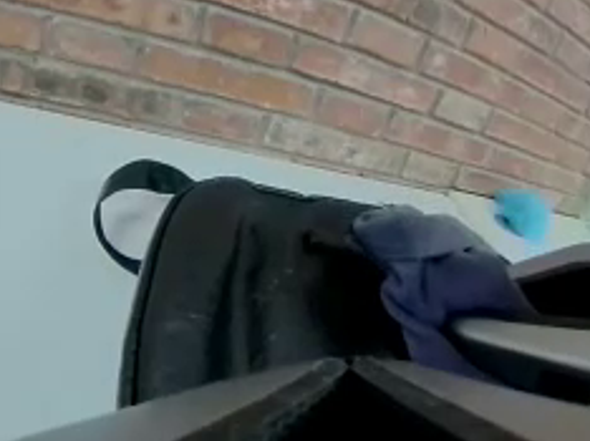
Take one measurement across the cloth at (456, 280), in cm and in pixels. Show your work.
Physical size ≈ 6.4 cm
Edge pixels: (391, 314), (504, 257)
Size in the image = √((504 − 391)² + (314 − 257)²) = 127 px
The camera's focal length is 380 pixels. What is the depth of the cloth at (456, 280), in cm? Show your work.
Depth = focal length × physical size / size in the image = 380 × 6.4 / 127 = 19.1 cm
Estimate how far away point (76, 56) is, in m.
0.400
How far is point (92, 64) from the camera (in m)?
0.411
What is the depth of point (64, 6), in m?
0.364
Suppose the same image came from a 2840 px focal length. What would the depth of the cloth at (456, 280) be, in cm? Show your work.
Depth = focal length × physical size / size in the image = 2840 × 6.4 / 127 = 143.1 cm
